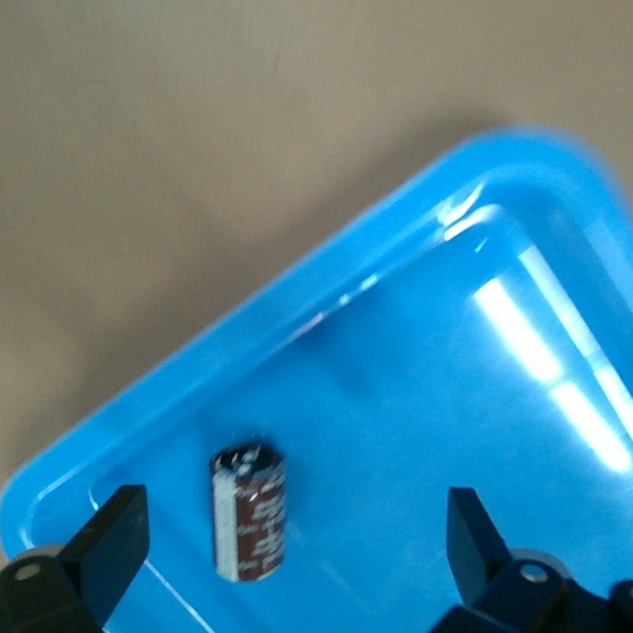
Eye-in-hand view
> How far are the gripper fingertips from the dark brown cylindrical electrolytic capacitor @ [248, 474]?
Approximately 44 mm
